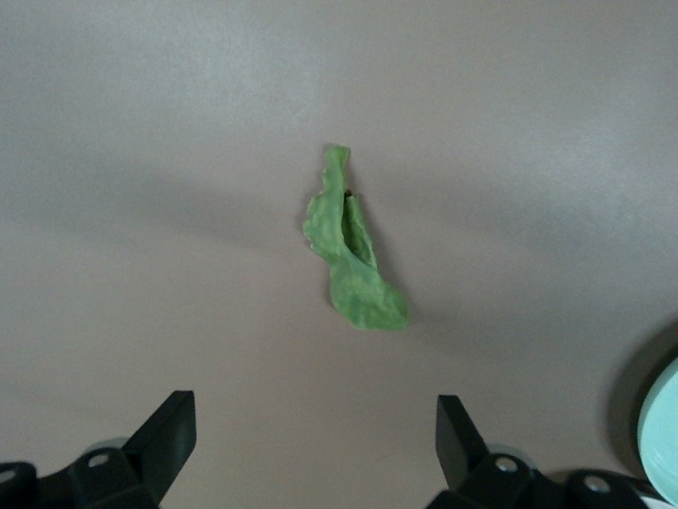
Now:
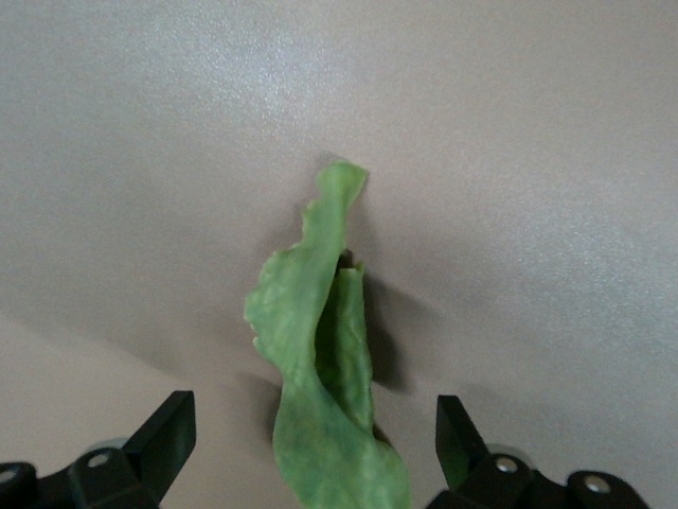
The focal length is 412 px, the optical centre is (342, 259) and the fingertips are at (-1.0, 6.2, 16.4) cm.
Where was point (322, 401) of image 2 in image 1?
[352, 258]
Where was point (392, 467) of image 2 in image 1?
[392, 287]
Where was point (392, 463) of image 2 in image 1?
[392, 285]
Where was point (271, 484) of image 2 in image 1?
[336, 326]
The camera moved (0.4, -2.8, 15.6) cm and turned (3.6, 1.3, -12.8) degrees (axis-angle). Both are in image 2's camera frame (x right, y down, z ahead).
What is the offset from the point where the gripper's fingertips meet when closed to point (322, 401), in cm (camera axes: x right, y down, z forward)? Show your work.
Match in image 1: (352, 258)
Lens distortion: small
Corrected for the turn = (352, 258) rotated by (-3.6, -1.3, 12.8) degrees = (340, 285)
Parallax in y = 285 - 401 = -116 px
Pixels from centre = 285 - 259 = 26 px
Depth = (focal length · move down - pixels from centre · move ahead) / parallax = (412 · (-2.8) - 26 · 15.6) / (-116) = (-1153.6 - 405.6) / (-116) = -1559.2 / (-116) = 13.4 cm
Right of the camera = (x - centre x) · depth / focal length = (322 - 342) · 13.4 / 412 = -0.7 cm
Down from the camera = (y - centre y) · depth / focal length = (401 - 259) · 13.4 / 412 = 4.6 cm
Offset = (right, down, depth) - fingertips = (-0.7, 4.6, 13.4) - (-1.0, 6.2, 16.4) = (0.3, -1.6, -3.0) cm
If I closed now, would that point be between the fingertips? no
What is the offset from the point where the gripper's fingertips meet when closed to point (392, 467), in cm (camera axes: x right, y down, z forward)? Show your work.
Match in image 1: (392, 287)
Lens distortion: small
Corrected for the turn = (392, 287) rotated by (-3.6, -1.3, 12.8) degrees = (373, 322)
Parallax in y = 322 - 467 = -145 px
Pixels from centre = 322 - 259 = 63 px
Depth = (focal length · move down - pixels from centre · move ahead) / parallax = (412 · (-2.8) - 63 · 15.6) / (-145) = (-1153.6 - 982.8) / (-145) = -2136.4 / (-145) = 14.7 cm
Right of the camera = (x - centre x) · depth / focal length = (392 - 342) · 14.7 / 412 = 1.8 cm
Down from the camera = (y - centre y) · depth / focal length = (467 - 259) · 14.7 / 412 = 7.4 cm
Offset = (right, down, depth) - fingertips = (1.8, 7.4, 14.7) - (-1.0, 6.2, 16.4) = (2.8, 1.2, -1.7) cm
If I closed now, would that point be between the fingertips? maybe
